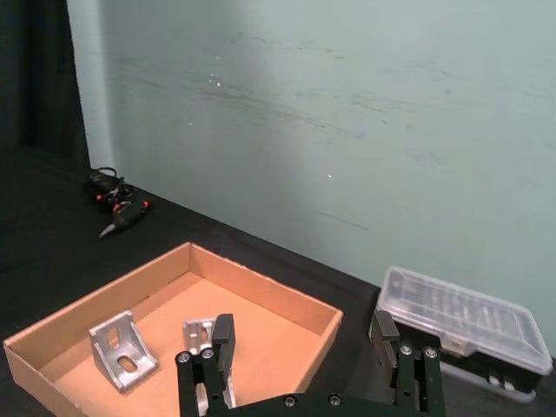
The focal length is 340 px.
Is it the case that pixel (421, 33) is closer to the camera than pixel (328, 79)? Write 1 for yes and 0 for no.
1
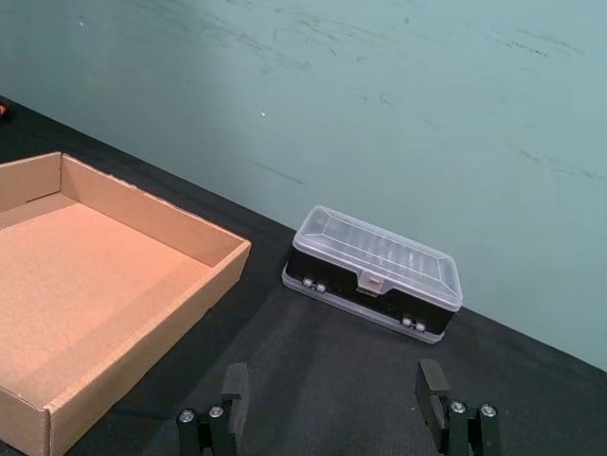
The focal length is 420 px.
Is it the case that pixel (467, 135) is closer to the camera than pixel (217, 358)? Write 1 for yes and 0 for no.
0
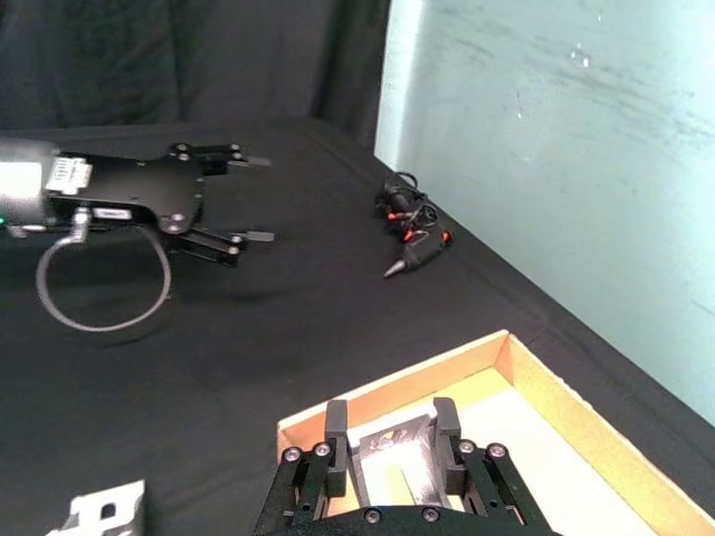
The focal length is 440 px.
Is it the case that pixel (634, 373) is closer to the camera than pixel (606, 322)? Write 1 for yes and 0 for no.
1
